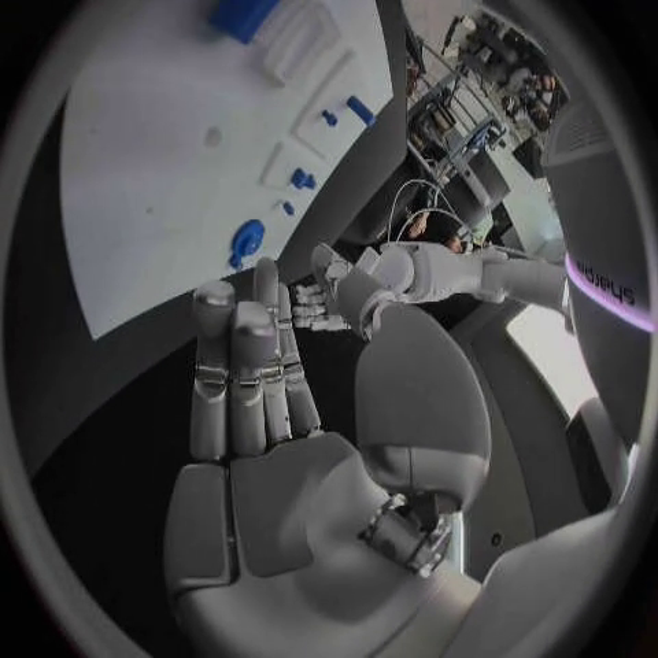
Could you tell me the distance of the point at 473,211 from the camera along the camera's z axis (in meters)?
0.91

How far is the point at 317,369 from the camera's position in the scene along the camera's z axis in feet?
3.57

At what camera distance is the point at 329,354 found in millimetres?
1235

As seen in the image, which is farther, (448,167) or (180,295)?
(448,167)

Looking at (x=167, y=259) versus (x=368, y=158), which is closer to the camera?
(x=167, y=259)

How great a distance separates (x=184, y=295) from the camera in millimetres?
255

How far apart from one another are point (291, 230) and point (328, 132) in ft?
0.70

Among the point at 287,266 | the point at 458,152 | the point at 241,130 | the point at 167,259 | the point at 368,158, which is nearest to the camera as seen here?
the point at 241,130

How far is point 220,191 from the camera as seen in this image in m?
0.17

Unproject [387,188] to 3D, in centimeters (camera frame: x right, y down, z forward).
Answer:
(49.8, -86.7, 122.6)

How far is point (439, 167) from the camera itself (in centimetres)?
88.8

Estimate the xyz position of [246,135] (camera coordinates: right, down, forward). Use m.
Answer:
(-0.079, -0.159, 0.140)

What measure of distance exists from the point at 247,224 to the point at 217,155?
12.3cm

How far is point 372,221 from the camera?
1383 mm

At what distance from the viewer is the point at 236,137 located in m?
0.13

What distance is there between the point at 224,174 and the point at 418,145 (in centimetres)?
146.5

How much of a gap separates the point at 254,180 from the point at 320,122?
4.30 inches

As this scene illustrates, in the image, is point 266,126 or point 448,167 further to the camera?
point 448,167

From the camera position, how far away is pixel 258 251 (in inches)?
14.02

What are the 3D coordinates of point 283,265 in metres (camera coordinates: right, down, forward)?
(-0.123, -0.154, 0.547)

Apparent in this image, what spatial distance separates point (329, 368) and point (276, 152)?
41.12 inches

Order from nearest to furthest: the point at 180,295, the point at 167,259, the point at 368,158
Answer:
the point at 167,259, the point at 180,295, the point at 368,158

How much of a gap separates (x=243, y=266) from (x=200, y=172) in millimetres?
228
